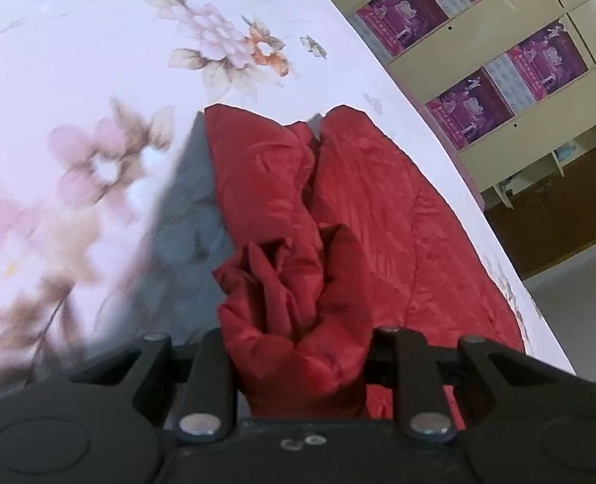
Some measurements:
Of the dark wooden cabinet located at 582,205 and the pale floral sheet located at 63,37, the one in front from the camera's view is the pale floral sheet.
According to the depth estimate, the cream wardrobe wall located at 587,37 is 1.65m from the camera.
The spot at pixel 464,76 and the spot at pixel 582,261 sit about 2.09m from each other.
